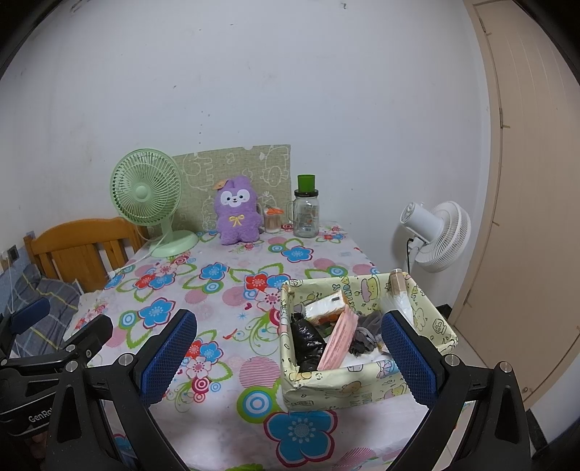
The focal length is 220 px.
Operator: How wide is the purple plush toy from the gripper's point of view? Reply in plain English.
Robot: Roughly 5.0 inches.
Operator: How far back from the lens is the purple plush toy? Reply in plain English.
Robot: The depth is 25.3 inches.
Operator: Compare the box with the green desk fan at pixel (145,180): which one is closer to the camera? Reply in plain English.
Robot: Pretty sure it's the box.
